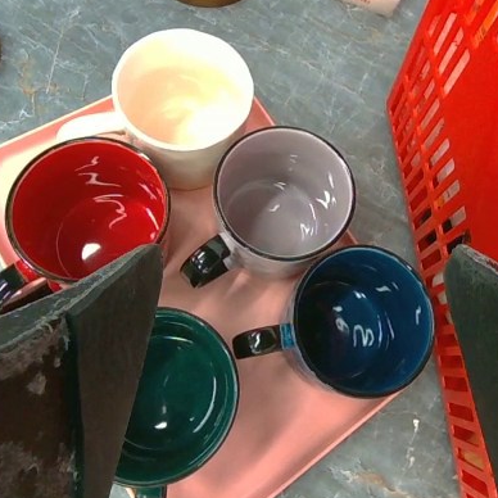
tool tip to the pink tray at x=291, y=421, distance please
I need it in inches. A rough figure will do.
Answer:
About 9 inches.
The gripper must shift which way to line up with the red basket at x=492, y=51, left or right?
Answer:
Right.
Say how far the tool tip is from the red mug. I need it in inches. A rough figure will do.
Answer:
About 10 inches.
